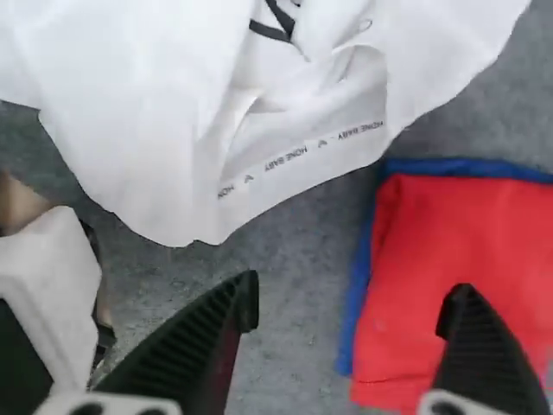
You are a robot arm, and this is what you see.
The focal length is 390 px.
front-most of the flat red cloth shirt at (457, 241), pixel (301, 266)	The flat red cloth shirt at (457, 241).
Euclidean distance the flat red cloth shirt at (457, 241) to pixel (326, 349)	5.2 inches.
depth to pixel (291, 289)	10.6 inches.
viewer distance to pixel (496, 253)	9.1 inches.
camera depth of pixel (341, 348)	11.8 inches.
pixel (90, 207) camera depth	8.2 inches.
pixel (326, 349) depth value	11.7 inches.
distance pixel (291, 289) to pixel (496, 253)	5.1 inches.
